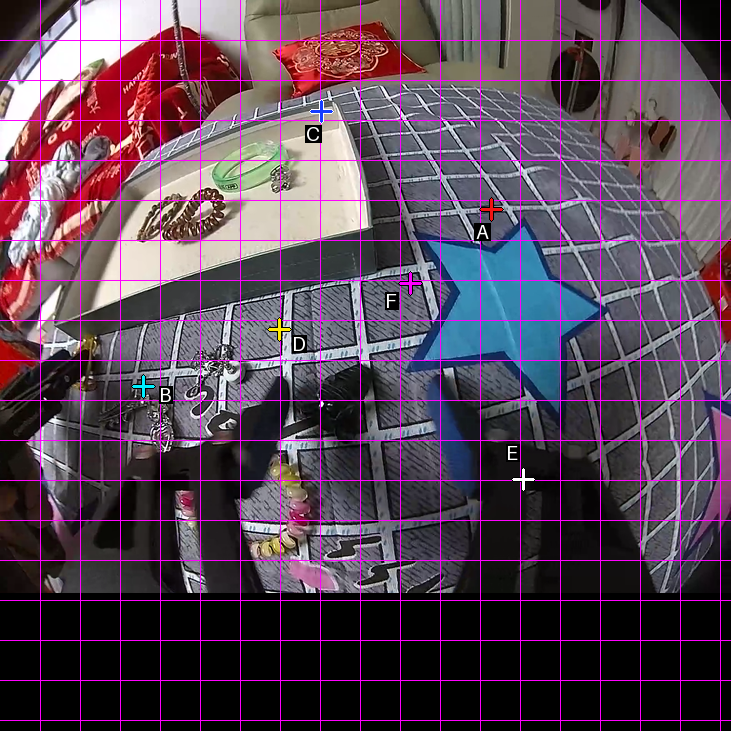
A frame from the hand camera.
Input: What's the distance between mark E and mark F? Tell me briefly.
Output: Roughly 0.116 m in a straight line.
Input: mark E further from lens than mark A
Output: no
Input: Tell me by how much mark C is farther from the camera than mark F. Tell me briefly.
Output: Roughly 0.084 m.
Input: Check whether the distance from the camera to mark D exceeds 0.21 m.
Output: no
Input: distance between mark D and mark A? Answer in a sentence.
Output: It comes to 0.163 m.
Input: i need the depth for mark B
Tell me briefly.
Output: Approximately 0.140 m.
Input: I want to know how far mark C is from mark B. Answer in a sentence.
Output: It comes to 0.292 m.
